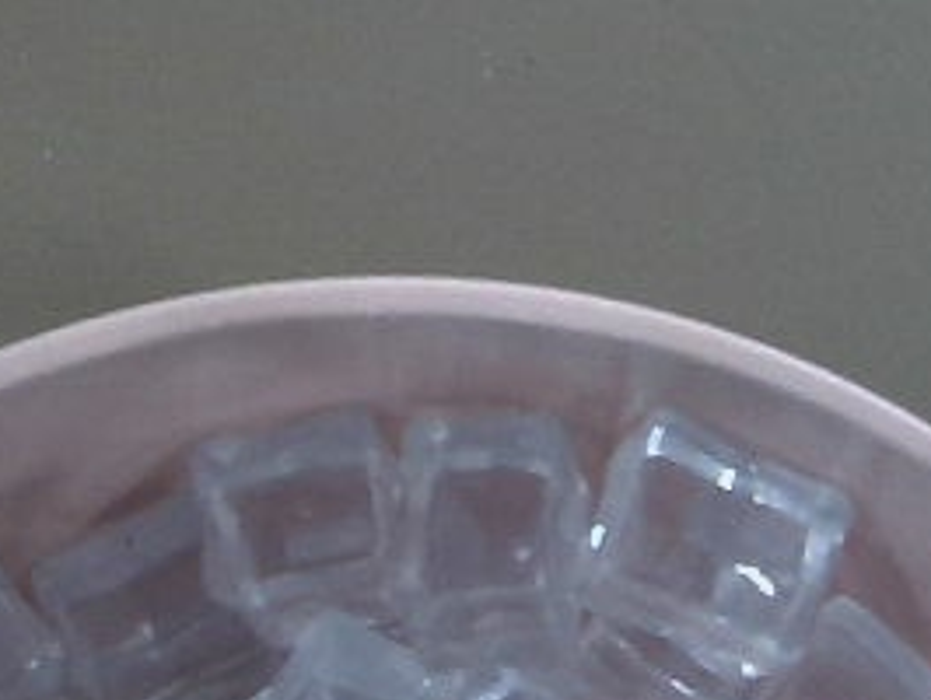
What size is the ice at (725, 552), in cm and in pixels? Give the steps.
True size ~ 2.6 cm
Edges: (603, 498), (820, 594)
Size in the image = sqrt((820 - 603)**2 + (594 - 498)**2) = 237 px
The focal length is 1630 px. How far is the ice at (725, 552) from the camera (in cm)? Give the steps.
Depth = focal length * true size / size in the image = 1630 * 2.6 / 237 = 17.9 cm
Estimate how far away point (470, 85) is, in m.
0.252
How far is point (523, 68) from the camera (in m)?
0.254
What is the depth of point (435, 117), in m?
0.251
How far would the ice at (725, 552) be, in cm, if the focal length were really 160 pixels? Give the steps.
Depth = focal length * true size / size in the image = 160 * 2.6 / 237 = 1.8 cm
